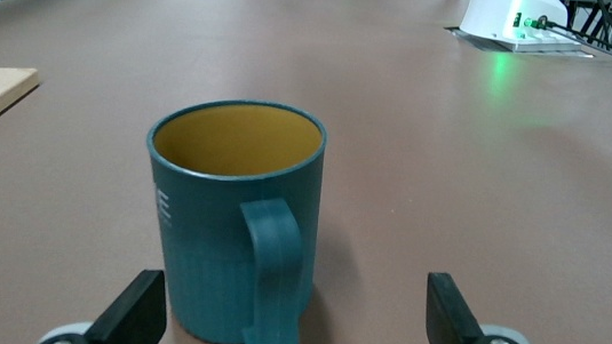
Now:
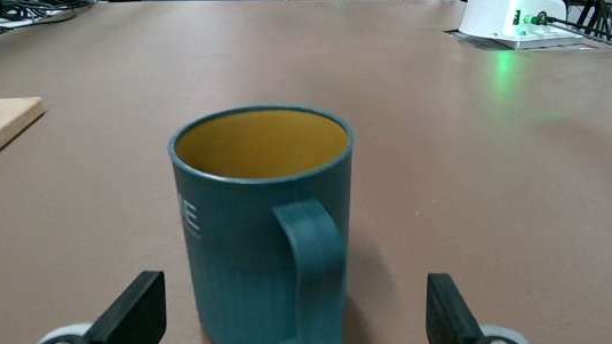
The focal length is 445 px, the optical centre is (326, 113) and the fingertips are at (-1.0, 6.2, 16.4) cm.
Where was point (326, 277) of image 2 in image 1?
[284, 273]
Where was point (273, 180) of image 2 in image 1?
[242, 177]
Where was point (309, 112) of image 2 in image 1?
[288, 110]
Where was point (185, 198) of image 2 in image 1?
[160, 188]
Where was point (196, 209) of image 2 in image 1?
[168, 199]
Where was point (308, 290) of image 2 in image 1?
[266, 284]
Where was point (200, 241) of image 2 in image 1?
[172, 229]
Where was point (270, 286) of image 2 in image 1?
[235, 276]
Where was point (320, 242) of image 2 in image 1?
[281, 240]
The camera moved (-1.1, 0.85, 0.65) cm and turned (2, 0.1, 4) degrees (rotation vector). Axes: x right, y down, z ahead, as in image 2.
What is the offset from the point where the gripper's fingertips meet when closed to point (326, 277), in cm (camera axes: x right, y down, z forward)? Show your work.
Match in image 1: (284, 273)
Lens distortion: small
Corrected for the turn = (284, 273) rotated by (-2, -0.1, -4) degrees = (295, 293)
Parallax in x = 295 − 326 = -31 px
Pixels from centre = 295 − 326 = -31 px
Depth = (focal length × move right − pixels from centre × move ahead) / parallax = (445 × (-1.1) − (-31) × 0.65) / (-31) = (-489.5 − (-20.15)) / (-31) = -469.35 / (-31) = 15.1 cm
Right of the camera = (x − centre x) × depth / focal length = (326 − 326) × 15.1 / 445 = 0.0 cm
Down from the camera = (y − centre y) × depth / focal length = (277 − 113) × 15.1 / 445 = 5.6 cm
From the fingertips = (right, down, depth) − fingertips = (0.0, 5.6, 15.1) − (-1.0, 6.2, 16.4) = (1.0, -0.6, -1.3) cm
Is that point where the fingertips would close? yes
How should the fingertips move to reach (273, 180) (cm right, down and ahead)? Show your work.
Match in image 1: (242, 177)
Lens distortion: small
Corrected for the turn = (242, 177) rotated by (-2, -0.1, -4) degrees = (246, 199)
Parallax in x = 246 − 273 = -27 px
Pixels from centre = 246 − 326 = -80 px
Depth = (focal length × move right − pixels from centre × move ahead) / parallax = (445 × (-1.1) − (-80) × 0.65) / (-27) = (-489.5 − (-52)) / (-27) = -437.5 / (-27) = 16.2 cm
Right of the camera = (x − centre x) × depth / focal length = (273 − 326) × 16.2 / 445 = -1.9 cm
Down from the camera = (y − centre y) × depth / focal length = (180 − 113) × 16.2 / 445 = 2.4 cm
From the fingertips = (right, down, depth) − fingertips = (-1.9, 2.4, 16.2) − (-1.0, 6.2, 16.4) = (-0.9, -3.8, -0.2) cm
Is that point where the fingertips would close? no
